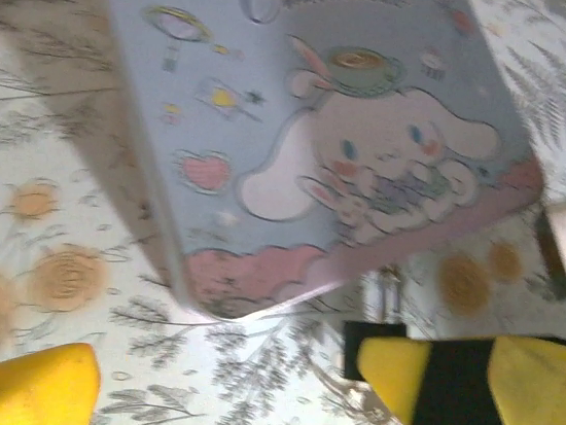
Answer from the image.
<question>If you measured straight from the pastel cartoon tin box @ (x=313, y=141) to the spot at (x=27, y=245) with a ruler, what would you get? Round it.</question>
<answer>About 13cm</answer>
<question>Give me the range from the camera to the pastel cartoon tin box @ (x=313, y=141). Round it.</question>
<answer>About 15cm</answer>
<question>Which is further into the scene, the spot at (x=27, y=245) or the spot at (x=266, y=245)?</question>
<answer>The spot at (x=27, y=245)</answer>
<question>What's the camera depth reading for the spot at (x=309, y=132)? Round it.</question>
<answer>About 15cm</answer>
